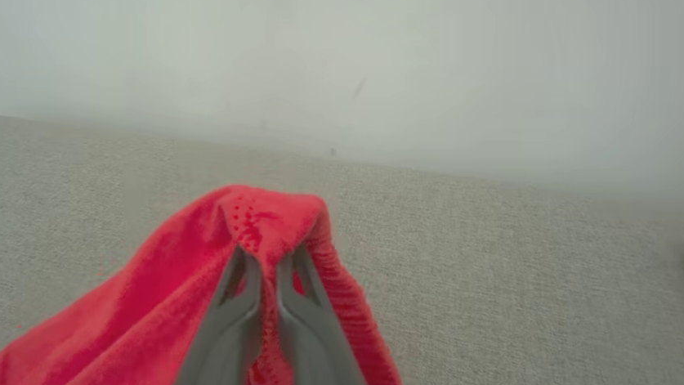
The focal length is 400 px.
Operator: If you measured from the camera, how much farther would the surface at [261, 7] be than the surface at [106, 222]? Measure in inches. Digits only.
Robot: 5.9
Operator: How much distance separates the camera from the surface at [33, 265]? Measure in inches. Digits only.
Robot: 9.5
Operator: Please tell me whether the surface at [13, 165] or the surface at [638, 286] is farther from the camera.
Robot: surface at [13, 165]
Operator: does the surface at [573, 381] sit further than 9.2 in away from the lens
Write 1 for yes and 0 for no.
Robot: 0
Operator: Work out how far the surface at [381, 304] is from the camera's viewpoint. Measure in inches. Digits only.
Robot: 8.7
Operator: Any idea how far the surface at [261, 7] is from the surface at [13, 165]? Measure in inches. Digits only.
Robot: 11.7
